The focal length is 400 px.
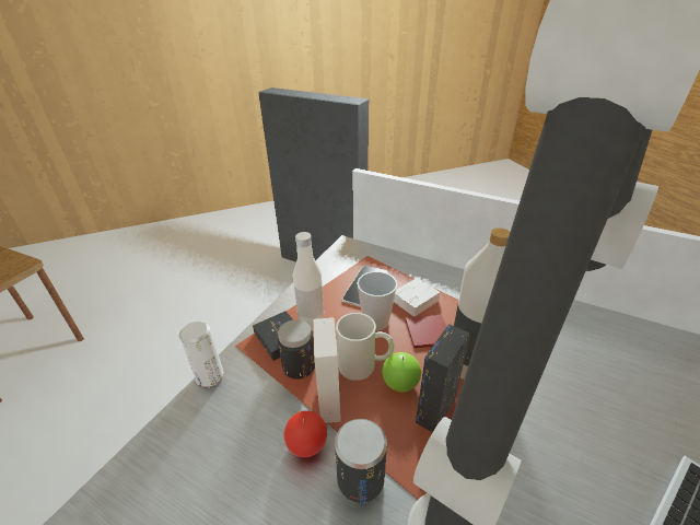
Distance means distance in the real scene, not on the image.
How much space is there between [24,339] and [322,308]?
188.5 cm

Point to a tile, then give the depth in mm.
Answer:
(426, 329), 873 mm

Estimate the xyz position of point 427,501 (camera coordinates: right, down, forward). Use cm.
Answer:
(11.0, 34.1, 56.6)

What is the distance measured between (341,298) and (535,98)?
742 mm

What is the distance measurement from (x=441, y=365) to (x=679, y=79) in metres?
0.448

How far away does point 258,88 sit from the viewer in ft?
8.596

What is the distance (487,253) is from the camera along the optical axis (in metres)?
0.637

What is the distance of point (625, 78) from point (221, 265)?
238.1 centimetres

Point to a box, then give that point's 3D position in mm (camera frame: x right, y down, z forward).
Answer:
(416, 296), at (155, 81, 931)

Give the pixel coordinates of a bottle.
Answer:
(307, 282)

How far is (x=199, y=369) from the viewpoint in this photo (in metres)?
0.733

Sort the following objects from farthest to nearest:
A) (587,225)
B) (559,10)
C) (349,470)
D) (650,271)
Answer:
(650,271) > (349,470) > (587,225) > (559,10)

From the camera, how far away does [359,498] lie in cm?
58.2

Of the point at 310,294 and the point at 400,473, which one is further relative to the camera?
the point at 310,294

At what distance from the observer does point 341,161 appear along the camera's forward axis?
6.163 feet

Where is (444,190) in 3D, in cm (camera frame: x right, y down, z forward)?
(25.8, -19.5, 108.0)

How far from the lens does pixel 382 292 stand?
89.7cm

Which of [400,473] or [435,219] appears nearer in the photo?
[400,473]

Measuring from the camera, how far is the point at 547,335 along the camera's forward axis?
12.81 inches

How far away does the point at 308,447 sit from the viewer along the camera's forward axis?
62.2 cm
